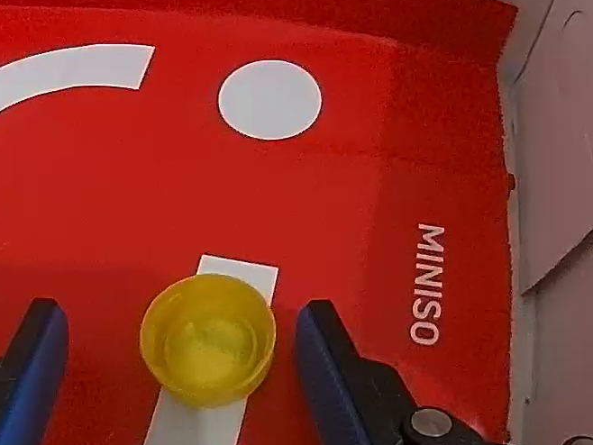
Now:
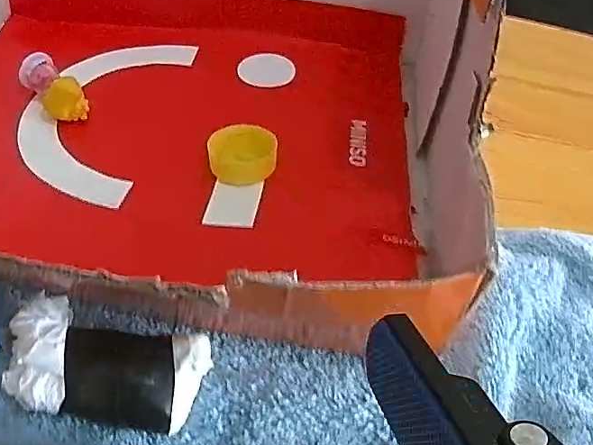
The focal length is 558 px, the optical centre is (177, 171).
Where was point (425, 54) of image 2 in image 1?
[554, 89]
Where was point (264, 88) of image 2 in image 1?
[262, 141]
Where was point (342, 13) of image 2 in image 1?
out of view
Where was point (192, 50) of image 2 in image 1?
[144, 55]
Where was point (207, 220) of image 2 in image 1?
out of view
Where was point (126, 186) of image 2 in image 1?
hidden
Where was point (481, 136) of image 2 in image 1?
out of view
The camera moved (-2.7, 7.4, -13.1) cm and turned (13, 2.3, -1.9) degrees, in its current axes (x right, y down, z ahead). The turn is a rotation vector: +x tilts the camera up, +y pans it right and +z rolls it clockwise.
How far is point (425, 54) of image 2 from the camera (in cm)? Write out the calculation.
Match in image 1: (554, 89)
Lens distortion: too large to triangulate
Estimated depth: about 27.0 cm
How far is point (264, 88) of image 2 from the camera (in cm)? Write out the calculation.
Match in image 1: (262, 141)
Lens distortion: small
Without the rotation = (262, 141) rotated by (-13, -2.3, 1.9) degrees = (239, 271)
Parallax in y = 271 - 88 = 183 px
Pixels from centre = 271 - 171 = 100 px
Depth = (focal length * move down - pixels from centre * move ahead) / parallax = (558 * 7.4 - 100 * (-13.1)) / 183 = (4129.2 - (-1310)) / 183 = 5439.2 / 183 = 29.7 cm
